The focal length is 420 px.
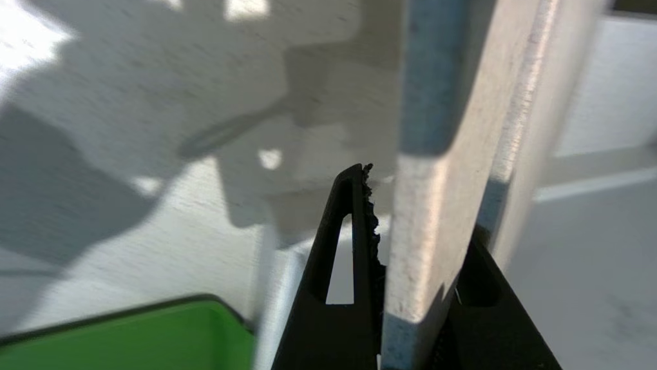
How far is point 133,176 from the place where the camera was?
0.264 metres

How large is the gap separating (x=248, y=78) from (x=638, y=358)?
0.342 m

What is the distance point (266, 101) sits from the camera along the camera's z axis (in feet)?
0.856

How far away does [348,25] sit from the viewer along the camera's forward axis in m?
0.242

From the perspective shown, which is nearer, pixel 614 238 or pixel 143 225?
pixel 143 225

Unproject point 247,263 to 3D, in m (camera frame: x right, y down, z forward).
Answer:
(-0.074, 0.071, 0.378)

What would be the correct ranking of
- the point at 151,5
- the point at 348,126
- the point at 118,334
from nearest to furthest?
1. the point at 151,5
2. the point at 348,126
3. the point at 118,334

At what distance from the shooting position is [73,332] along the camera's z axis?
13.08 inches

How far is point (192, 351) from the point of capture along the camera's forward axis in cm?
40.7

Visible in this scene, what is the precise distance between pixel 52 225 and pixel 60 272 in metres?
0.048

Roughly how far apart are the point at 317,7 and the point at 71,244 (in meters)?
0.222

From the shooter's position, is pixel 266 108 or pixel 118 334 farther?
pixel 118 334

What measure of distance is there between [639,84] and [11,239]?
53.3 centimetres

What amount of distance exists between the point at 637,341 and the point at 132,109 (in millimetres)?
390

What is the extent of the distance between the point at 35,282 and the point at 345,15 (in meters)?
0.275

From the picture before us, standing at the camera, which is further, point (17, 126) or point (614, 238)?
point (614, 238)

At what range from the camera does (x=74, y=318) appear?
13.05 inches

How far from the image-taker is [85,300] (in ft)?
1.060

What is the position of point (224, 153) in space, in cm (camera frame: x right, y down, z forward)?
(-6.9, -2.1, 27.8)

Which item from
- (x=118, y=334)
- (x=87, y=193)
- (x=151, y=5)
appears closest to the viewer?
(x=151, y=5)

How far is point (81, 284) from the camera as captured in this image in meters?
0.311

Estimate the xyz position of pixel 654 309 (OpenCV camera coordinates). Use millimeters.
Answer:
(273, 104, 327)

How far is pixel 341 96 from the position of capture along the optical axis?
28.0cm
